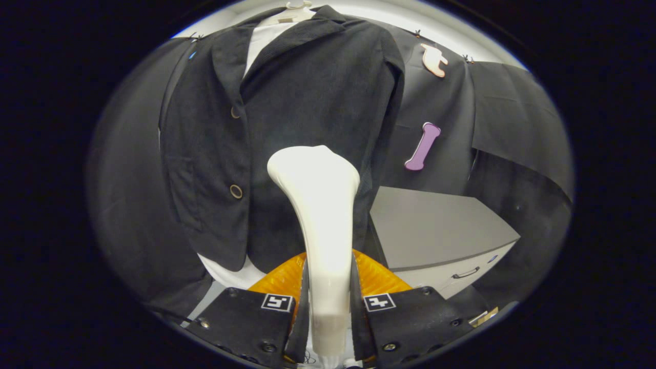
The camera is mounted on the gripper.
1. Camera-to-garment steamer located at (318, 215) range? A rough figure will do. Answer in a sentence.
The distance between the lens and the garment steamer located at (318, 215) is 124 mm.
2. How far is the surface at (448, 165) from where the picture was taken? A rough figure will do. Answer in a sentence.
As far as I can tell, the surface at (448, 165) is 761 mm from the camera.
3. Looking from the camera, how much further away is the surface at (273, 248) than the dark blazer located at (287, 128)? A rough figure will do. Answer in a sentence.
The depth of the surface at (273, 248) exceeds that of the dark blazer located at (287, 128) by 42 mm.
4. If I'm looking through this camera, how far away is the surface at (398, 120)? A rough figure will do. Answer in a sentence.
Measured from the camera, the surface at (398, 120) is 647 mm away.
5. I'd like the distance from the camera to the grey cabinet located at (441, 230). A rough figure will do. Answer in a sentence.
In this image, the depth of the grey cabinet located at (441, 230) is roughly 262 mm.
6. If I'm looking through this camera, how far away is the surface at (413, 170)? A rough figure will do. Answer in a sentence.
The estimated depth of the surface at (413, 170) from the camera is 809 mm.
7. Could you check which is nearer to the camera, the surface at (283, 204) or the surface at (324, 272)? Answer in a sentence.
Of the surface at (324, 272) and the surface at (283, 204), the one nearer the lens is the surface at (324, 272).
